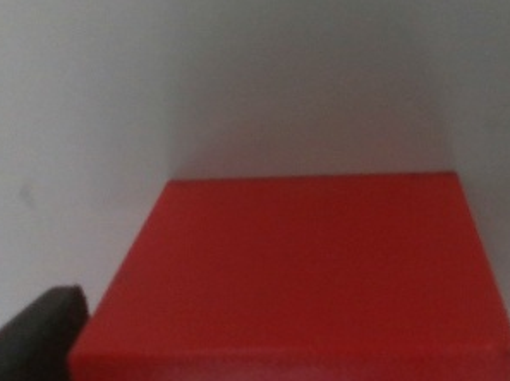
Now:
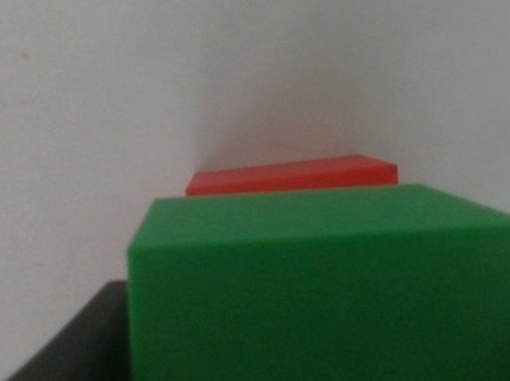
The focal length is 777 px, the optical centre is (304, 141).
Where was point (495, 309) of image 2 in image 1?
moved
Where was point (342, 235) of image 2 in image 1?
moved
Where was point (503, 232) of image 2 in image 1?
on the gripper
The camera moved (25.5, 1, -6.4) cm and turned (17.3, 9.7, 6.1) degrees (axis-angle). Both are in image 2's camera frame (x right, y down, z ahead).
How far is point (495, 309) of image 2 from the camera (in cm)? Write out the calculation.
Match in image 1: it moved, so can't triangulate
Depth ≈ 10.2 cm
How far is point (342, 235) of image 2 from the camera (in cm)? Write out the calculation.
Match in image 1: it moved, so can't triangulate
Depth ≈ 9.9 cm
